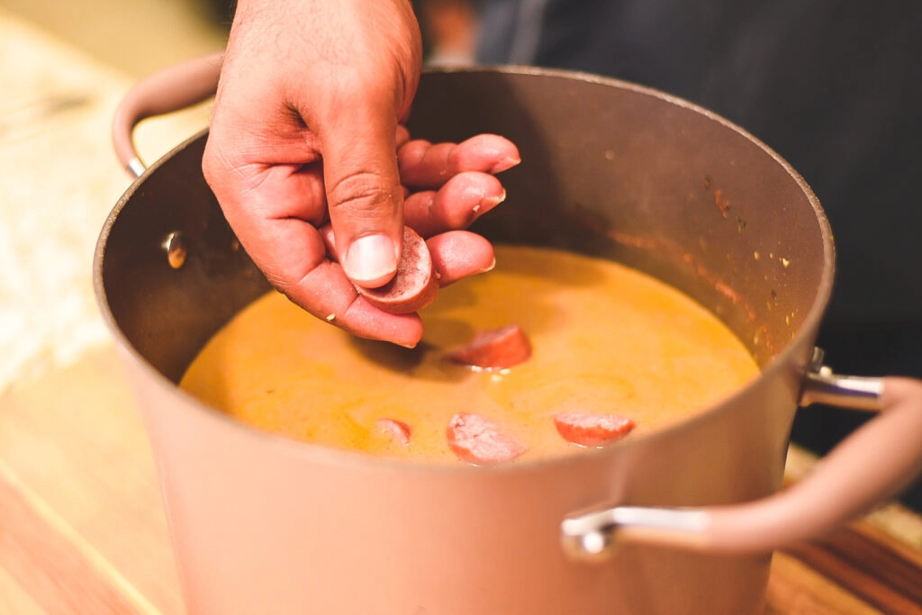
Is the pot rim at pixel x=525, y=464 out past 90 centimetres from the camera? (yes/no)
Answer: no
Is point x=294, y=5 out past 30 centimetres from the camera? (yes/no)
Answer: yes
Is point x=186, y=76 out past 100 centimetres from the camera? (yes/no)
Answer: no
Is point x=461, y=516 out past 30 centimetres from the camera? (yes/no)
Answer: yes
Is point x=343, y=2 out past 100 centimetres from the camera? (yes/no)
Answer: no
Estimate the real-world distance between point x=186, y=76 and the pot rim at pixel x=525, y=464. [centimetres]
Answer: 28.1 centimetres or so.
